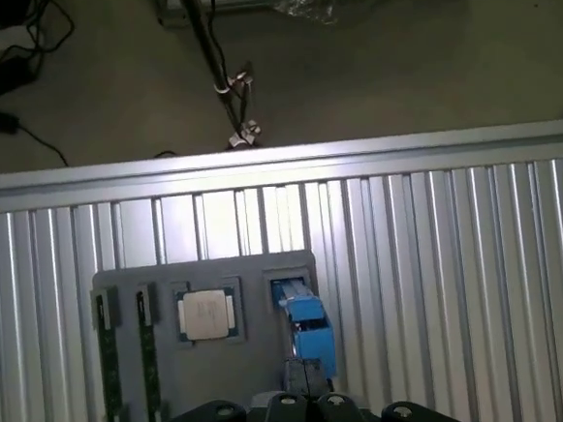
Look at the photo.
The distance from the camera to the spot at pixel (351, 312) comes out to 35.4 cm.
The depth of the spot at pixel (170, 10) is 114.7 cm.
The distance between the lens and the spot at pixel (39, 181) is 35.1 cm.
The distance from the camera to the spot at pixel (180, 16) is 118.6 cm.
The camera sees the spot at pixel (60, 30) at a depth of 121.8 cm.
